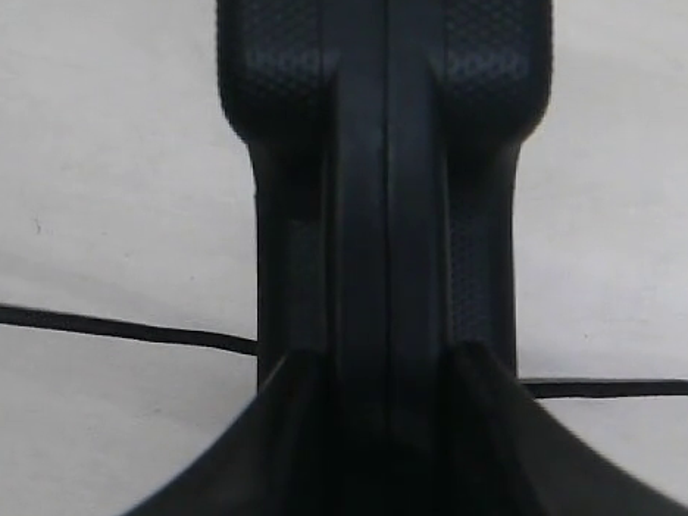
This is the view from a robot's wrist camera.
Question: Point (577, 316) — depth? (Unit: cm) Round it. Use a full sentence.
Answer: Point (577, 316) has a depth from the camera of 32 centimeters.

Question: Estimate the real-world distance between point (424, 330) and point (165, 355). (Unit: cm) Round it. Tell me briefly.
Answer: Straight-line distance, point (424, 330) to point (165, 355): 24 centimeters.

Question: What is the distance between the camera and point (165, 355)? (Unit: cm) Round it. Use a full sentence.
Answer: From the lens, point (165, 355) is about 33 centimeters away.

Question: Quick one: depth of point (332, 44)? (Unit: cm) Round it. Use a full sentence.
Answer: Point (332, 44) lies at roughly 11 centimeters from the camera.

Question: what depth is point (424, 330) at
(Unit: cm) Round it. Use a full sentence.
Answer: Point (424, 330) has a depth from the camera of 11 centimeters.

